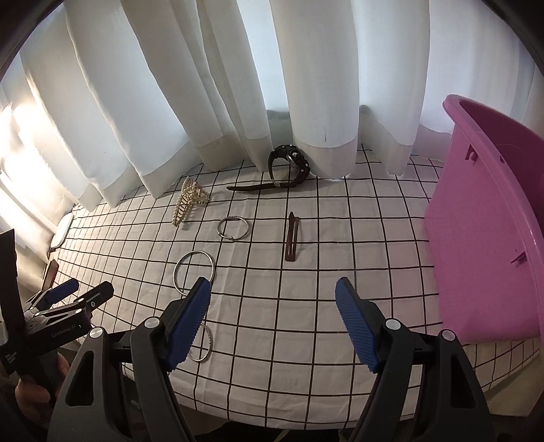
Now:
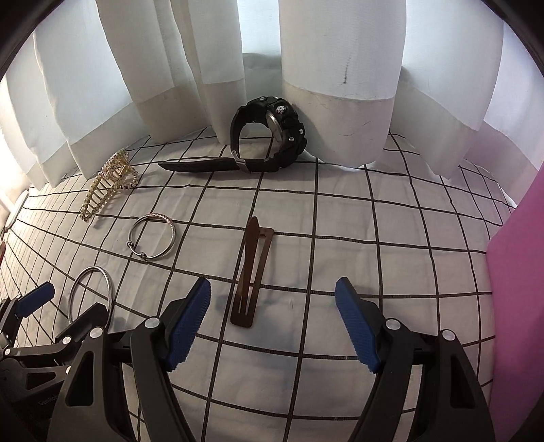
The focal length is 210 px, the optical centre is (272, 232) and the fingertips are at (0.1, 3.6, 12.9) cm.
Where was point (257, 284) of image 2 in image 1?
[295, 242]
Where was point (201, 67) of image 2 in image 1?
[244, 128]
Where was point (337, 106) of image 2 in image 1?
[323, 151]
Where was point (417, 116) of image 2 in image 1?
[377, 138]
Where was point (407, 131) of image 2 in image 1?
[373, 146]
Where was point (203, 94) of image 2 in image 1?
[244, 142]
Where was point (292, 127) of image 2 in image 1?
[301, 163]
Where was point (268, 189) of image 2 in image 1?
[292, 197]
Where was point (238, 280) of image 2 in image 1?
[286, 241]
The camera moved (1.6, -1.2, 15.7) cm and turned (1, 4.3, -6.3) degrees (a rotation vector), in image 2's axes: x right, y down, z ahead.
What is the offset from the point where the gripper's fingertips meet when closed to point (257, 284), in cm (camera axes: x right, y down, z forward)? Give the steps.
Match in image 1: (295, 242)
Lens distortion: small
With the camera's turn undone = (295, 242) rotated by (-1, -4.3, 6.3) degrees = (278, 247)
Parallax in y = 247 - 284 = -37 px
Pixels from centre = 247 - 232 = 15 px
Depth = (focal length * move down - pixels from centre * move ahead) / parallax = (210 * (-1.2) - 15 * 15.7) / (-37) = (-252 - 235.5) / (-37) = -487.5 / (-37) = 13.2 cm
Right of the camera = (x - centre x) * depth / focal length = (257 - 272) * 13.2 / 210 = -0.9 cm
Down from the camera = (y - centre y) * depth / focal length = (284 - 232) * 13.2 / 210 = 3.3 cm
Offset = (right, down, depth) - fingertips = (-0.9, 3.3, 13.2) - (0.1, 3.6, 12.9) = (-1.0, -0.3, 0.3) cm
Between the fingers? yes
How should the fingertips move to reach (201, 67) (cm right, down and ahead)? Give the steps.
Match in image 1: (244, 128)
Lens distortion: too large to triangulate
Depth by eye ≈ 13.7 cm
Right of the camera ≈ -6.5 cm
Down from the camera ≈ -14.9 cm
Offset = (right, down, depth) - fingertips = (-6.5, -14.9, 13.7) - (0.1, 3.6, 12.9) = (-6.6, -18.5, 0.8) cm
Between the fingers? no
